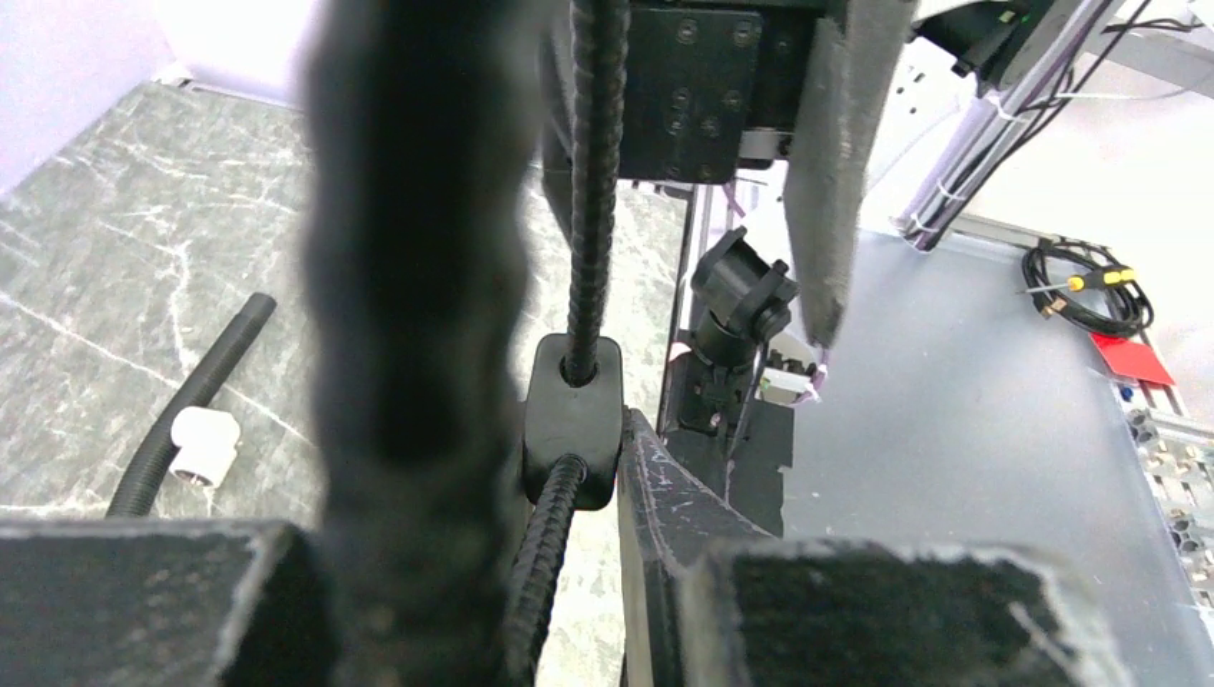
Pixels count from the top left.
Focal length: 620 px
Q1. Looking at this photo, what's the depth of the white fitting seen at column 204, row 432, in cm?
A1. Around 48.3 cm.

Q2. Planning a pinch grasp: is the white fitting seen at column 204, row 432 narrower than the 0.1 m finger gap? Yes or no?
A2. Yes.

